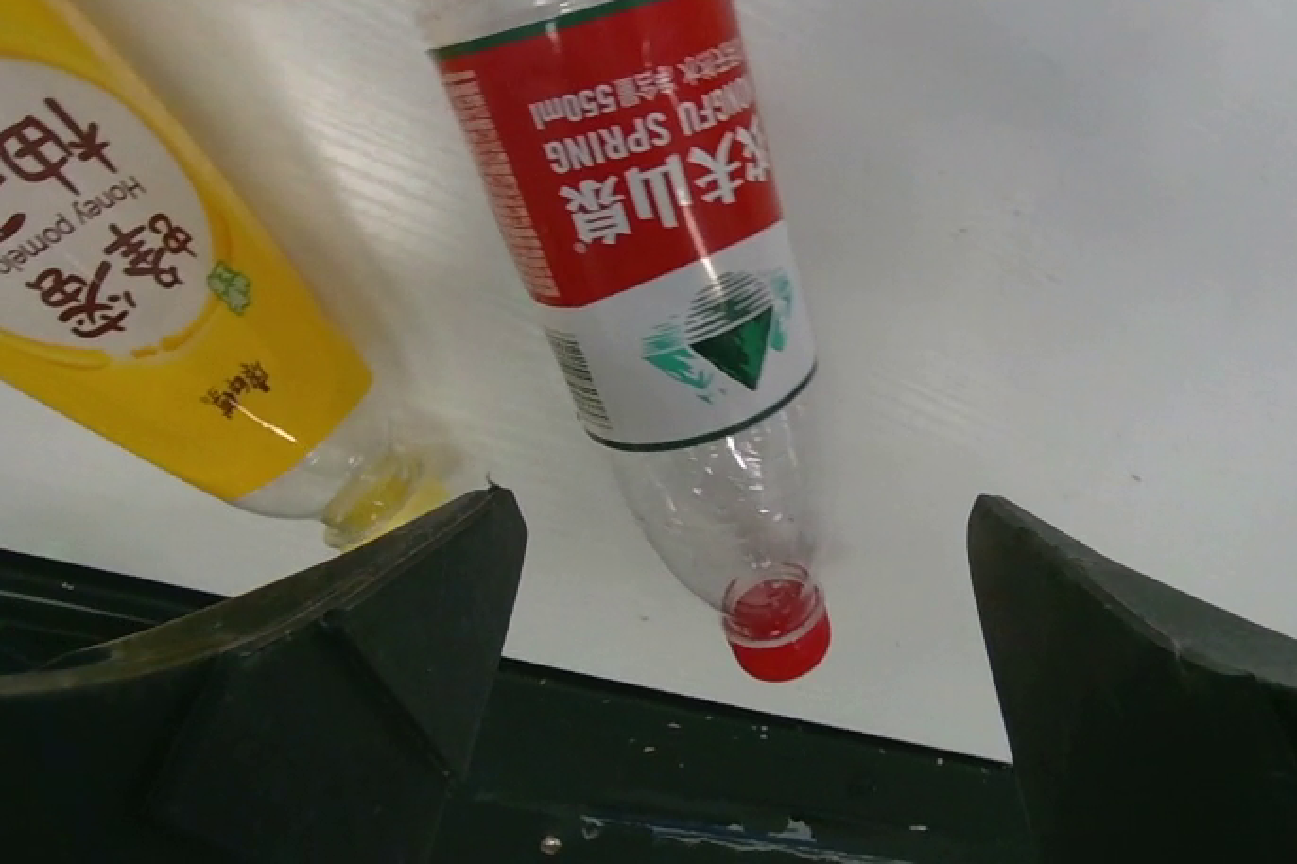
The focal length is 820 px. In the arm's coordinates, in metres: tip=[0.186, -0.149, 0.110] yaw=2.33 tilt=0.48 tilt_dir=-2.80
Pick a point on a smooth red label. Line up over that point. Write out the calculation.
Smooth red label: at (604, 97)
Going straight down, the gripper lands at: (712, 421)
Gap right in the picture ≈ -0.018 m
Gap up in the picture ≈ 0.068 m
Picture right, in the arm's axes = (cos(yaw), sin(yaw)) = (cos(2.33), sin(2.33)) = (-0.688, 0.725)
Picture up, in the arm's axes = (-sin(yaw), cos(yaw)) = (-0.725, -0.688)
Move = gap right · picture right + gap up · picture up = -0.018 · (-0.688, 0.725) + 0.068 · (-0.725, -0.688) = (-0.037, -0.060) m
New position = tip + move = (0.186, -0.149) + (-0.037, -0.060) = (0.149, -0.209) m
Length of the move = √((-0.037)² + (-0.060)²) = 0.070 m
Lined up to begin with (within 0.02 m)? 0.070 ≥ 0.02, so no
